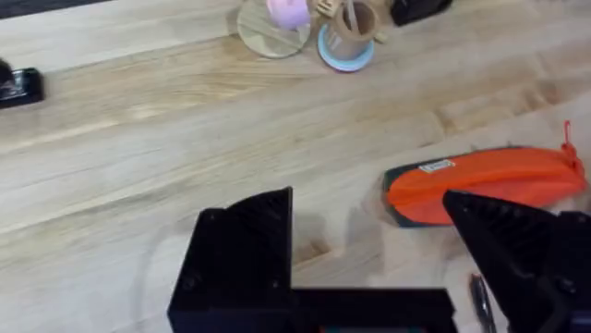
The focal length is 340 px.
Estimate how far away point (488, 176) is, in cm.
36.0
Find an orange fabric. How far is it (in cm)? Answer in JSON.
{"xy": [530, 176], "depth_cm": 37.5}
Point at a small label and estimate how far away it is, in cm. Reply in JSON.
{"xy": [429, 167], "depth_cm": 40.1}
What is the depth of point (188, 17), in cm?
46.4
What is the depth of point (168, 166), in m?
0.410
